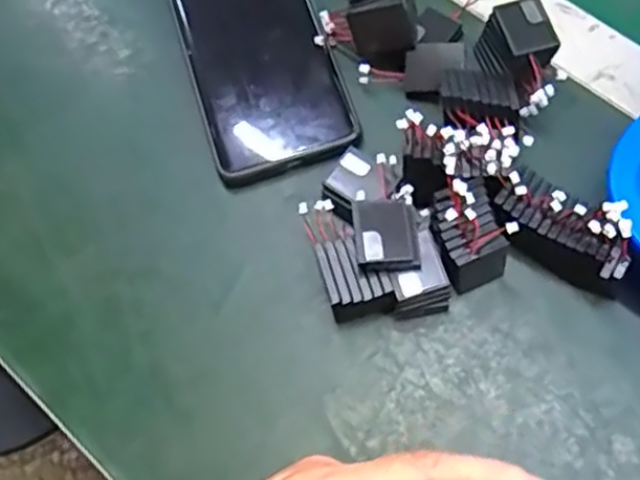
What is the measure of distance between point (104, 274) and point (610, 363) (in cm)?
24.5

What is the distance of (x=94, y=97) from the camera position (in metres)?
0.409

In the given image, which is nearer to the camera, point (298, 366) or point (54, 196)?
point (298, 366)

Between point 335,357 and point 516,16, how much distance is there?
0.628 feet

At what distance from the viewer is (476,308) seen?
339mm

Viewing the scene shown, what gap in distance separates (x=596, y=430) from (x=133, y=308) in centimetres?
22.2

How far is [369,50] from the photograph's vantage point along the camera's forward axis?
387mm

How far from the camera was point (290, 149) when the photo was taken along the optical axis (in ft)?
1.223

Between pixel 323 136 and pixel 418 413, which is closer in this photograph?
pixel 418 413

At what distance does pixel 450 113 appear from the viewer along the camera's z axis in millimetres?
345

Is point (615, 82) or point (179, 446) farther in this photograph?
point (615, 82)

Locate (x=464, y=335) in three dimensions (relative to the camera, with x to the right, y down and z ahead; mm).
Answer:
(68, 45, 335)

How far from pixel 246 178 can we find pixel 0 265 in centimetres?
13.0

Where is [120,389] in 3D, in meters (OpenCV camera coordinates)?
(-0.091, 0.069, 0.347)

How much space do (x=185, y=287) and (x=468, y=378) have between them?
143 mm

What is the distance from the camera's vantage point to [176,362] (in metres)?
0.349

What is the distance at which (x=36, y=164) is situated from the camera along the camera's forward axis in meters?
0.399

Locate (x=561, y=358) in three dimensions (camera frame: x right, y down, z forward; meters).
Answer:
(0.111, 0.055, 0.324)

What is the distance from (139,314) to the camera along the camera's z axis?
0.358 meters

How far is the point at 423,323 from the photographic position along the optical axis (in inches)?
13.39

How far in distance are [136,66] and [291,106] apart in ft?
0.309
